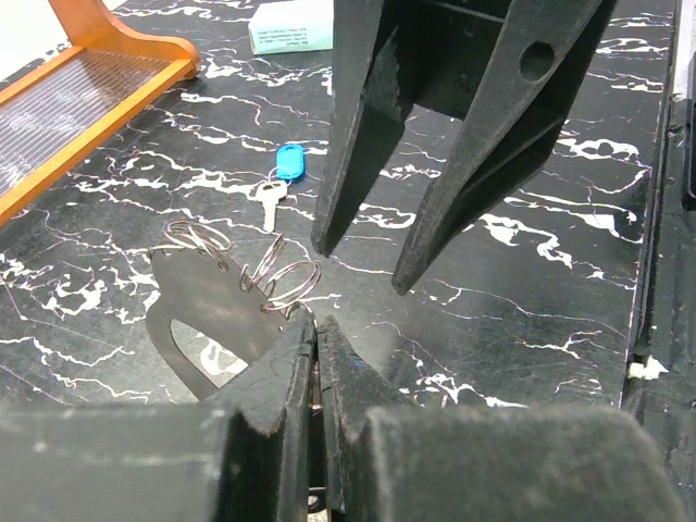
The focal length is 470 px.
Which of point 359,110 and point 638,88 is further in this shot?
point 638,88

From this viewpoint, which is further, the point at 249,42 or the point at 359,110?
the point at 249,42

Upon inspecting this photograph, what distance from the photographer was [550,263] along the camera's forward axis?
29.2 centimetres

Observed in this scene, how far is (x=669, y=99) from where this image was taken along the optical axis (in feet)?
1.271

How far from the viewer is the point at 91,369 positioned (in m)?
0.273

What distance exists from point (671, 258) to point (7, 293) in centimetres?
43.9

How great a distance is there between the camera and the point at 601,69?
1.396 feet

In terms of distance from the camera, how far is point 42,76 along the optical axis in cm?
50.6

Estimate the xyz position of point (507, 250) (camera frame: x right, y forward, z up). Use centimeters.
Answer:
(10.0, 30.1, 0.6)

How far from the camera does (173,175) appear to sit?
0.391 metres

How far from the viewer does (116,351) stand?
280 mm

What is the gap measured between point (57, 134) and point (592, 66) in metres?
0.504

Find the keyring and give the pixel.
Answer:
(288, 291)

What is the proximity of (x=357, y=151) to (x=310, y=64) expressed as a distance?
1.226 ft

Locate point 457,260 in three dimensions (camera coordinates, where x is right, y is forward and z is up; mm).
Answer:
(68, 300, 0)

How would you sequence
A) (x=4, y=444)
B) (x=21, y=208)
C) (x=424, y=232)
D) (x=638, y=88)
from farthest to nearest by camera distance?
1. (x=638, y=88)
2. (x=21, y=208)
3. (x=424, y=232)
4. (x=4, y=444)

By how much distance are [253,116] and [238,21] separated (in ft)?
0.762

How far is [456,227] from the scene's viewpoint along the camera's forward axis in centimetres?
16.0
